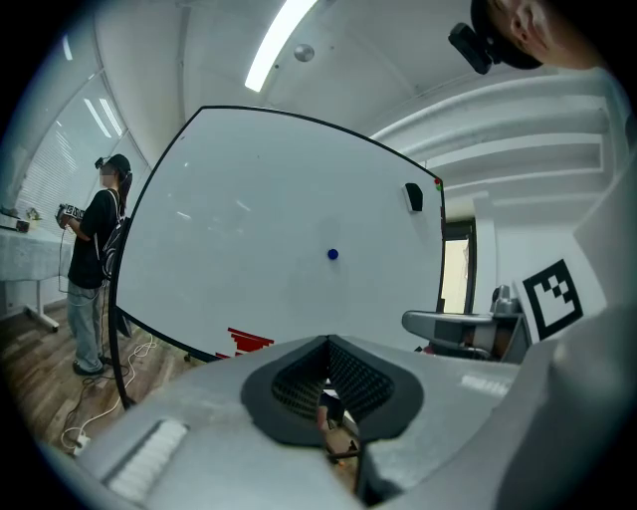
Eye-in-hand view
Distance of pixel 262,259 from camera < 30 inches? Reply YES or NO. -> YES.
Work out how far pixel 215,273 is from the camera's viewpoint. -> The camera is separated from pixel 215,273 by 14.3 inches.
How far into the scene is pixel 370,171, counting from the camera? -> From the lens, pixel 370,171 is about 19.6 inches away.
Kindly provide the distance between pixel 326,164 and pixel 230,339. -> Between pixel 326,164 and pixel 230,339, the distance is 24.4 inches.
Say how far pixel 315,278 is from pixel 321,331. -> The direct distance between pixel 315,278 and pixel 321,331 works out to 6.1 inches.
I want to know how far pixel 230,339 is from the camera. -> Judging by eye, pixel 230,339 is 13.8 inches from the camera.
